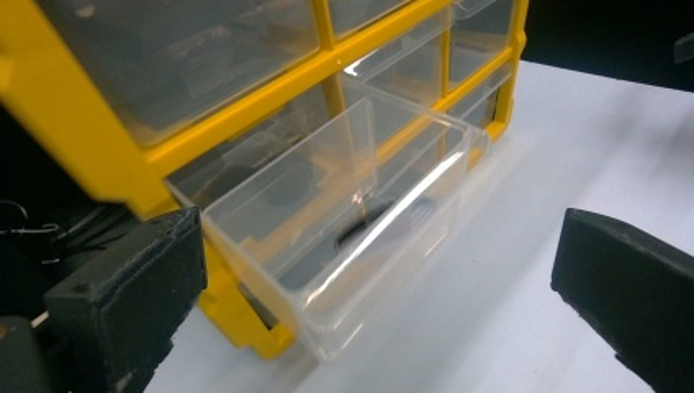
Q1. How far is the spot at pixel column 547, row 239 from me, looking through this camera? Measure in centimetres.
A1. Around 35 cm.

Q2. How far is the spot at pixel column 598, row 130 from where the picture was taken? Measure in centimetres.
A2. About 45 cm.

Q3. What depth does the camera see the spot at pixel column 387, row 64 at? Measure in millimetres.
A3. Estimated at 238 mm.

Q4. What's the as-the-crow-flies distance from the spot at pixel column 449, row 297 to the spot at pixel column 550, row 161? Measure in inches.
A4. It comes to 9 in.

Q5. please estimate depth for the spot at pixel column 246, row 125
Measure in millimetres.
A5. 186 mm or so.

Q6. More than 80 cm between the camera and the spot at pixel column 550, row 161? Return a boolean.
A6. False

